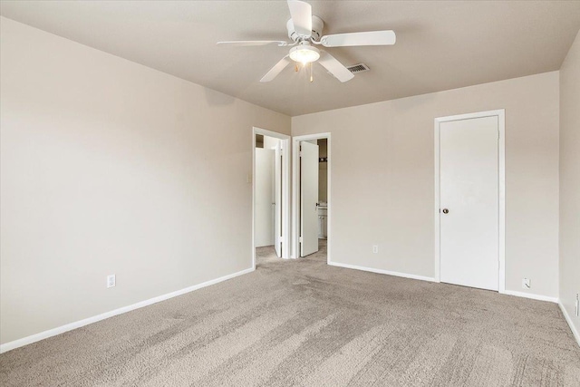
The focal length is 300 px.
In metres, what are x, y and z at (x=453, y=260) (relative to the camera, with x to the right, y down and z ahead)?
(2.10, 0.86, 3.88)

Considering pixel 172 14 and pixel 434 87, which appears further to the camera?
pixel 434 87

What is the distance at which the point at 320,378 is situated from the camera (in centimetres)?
195

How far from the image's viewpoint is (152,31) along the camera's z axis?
2.46 meters

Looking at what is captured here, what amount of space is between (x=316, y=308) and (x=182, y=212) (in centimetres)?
187

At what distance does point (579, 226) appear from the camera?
236cm

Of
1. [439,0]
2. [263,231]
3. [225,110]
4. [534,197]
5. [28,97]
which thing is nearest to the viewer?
[439,0]

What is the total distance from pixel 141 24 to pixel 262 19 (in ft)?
3.12

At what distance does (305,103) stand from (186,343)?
3468 millimetres

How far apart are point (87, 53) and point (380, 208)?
3.88 metres

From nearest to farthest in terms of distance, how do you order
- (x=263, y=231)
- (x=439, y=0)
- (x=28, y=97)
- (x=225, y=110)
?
(x=439, y=0) < (x=28, y=97) < (x=225, y=110) < (x=263, y=231)

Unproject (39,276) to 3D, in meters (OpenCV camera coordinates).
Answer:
(-2.04, 0.68, 2.46)

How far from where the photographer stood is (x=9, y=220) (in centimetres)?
230

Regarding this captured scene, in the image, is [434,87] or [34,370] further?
[434,87]

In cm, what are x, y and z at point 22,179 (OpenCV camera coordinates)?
(-209, -11, 236)

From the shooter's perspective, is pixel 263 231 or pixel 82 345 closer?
pixel 82 345

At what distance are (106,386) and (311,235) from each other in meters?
4.13

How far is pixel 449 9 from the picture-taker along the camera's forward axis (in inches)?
84.0

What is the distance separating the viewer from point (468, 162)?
3764 millimetres

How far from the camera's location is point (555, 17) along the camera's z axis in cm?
221

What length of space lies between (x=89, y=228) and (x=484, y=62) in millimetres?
4103

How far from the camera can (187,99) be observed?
3.60m

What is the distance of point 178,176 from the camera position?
11.5 ft
